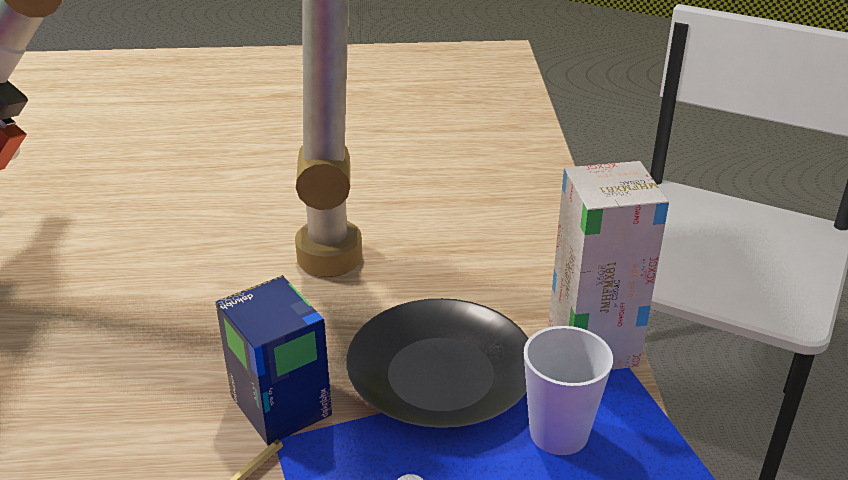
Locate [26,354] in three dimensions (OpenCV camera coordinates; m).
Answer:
(-0.393, 0.113, 0.917)

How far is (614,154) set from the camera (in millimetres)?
3026

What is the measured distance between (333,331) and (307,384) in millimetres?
140

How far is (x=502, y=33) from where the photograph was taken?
3.852m

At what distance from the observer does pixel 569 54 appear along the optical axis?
367.7cm

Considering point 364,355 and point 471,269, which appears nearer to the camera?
point 364,355

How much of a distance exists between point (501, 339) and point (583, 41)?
3.065 m

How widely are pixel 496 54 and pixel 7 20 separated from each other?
82.6 cm

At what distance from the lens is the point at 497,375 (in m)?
0.883

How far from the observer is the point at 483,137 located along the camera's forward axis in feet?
4.198

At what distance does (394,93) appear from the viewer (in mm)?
1392

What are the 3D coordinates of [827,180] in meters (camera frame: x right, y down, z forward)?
(1.259, -0.186, 2.891)

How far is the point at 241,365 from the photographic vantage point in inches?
31.53

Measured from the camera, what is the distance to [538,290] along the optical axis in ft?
3.281

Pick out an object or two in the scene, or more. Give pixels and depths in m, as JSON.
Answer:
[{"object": "box", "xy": [608, 255], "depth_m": 0.814}, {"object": "plate", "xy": [439, 362], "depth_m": 0.900}]

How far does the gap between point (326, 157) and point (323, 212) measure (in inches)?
2.64

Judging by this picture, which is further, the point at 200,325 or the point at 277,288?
the point at 200,325

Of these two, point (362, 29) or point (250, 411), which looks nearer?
point (250, 411)
